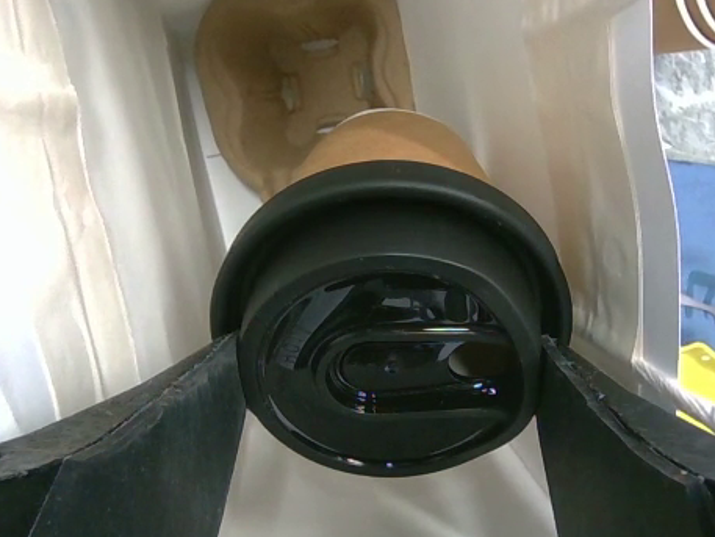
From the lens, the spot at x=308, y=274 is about 0.125 meters away.
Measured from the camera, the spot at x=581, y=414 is 0.103 meters away.
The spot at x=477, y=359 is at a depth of 0.136 meters.
